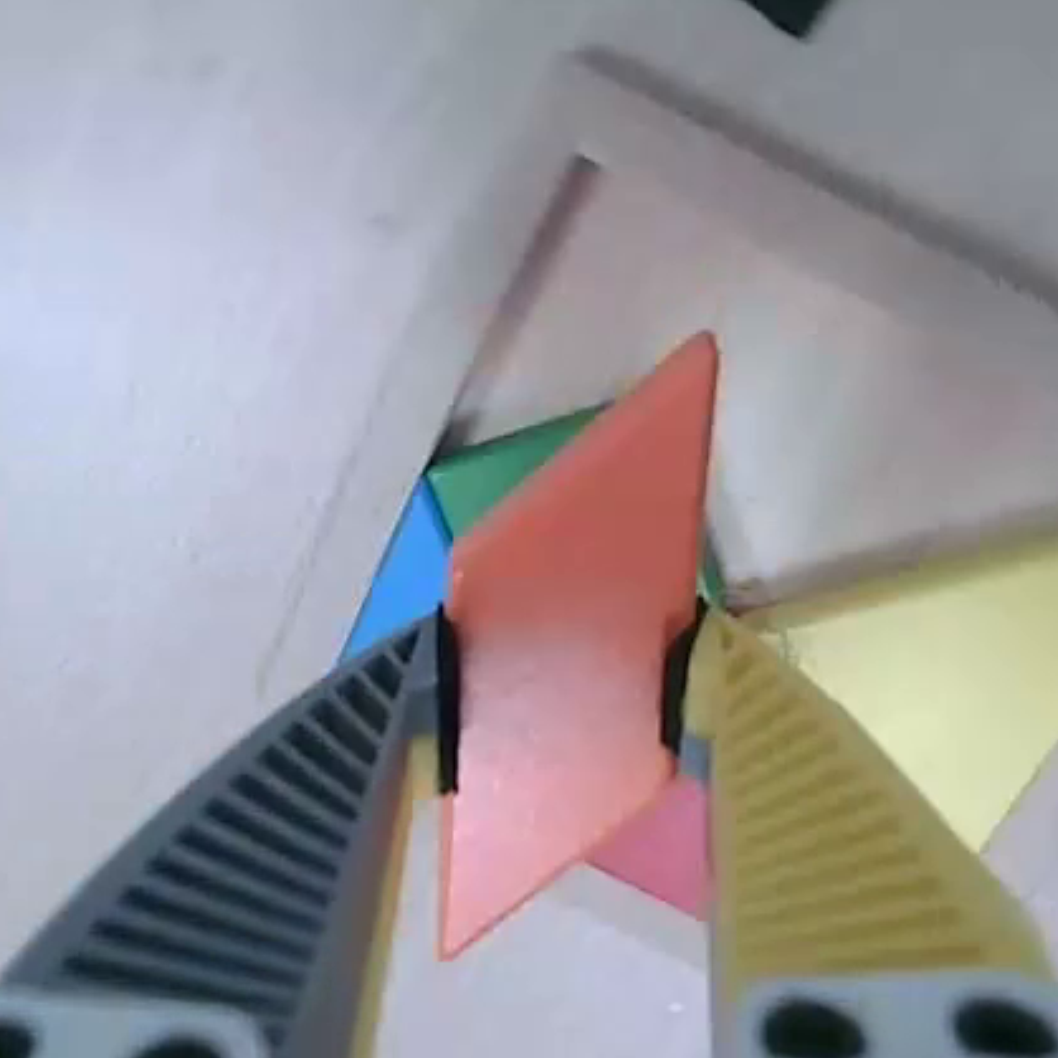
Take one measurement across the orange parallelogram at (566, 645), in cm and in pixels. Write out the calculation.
Actual span ≈ 2.3 cm
Edge pixels: (456, 633), (667, 656)
Apparent span = √((667 − 456)² + (656 − 633)²) = 212 px
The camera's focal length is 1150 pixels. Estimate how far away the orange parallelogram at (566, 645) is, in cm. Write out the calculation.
Distance from the camera = focal length × actual span / apparent span = 1150 × 2.3 / 212 = 12.5 cm
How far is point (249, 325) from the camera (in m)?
0.179
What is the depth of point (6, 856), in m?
0.221
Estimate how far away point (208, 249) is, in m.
0.177
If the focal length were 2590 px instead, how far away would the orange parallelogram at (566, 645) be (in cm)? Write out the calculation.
Distance from the camera = focal length × actual span / apparent span = 2590 × 2.3 / 212 = 28.1 cm
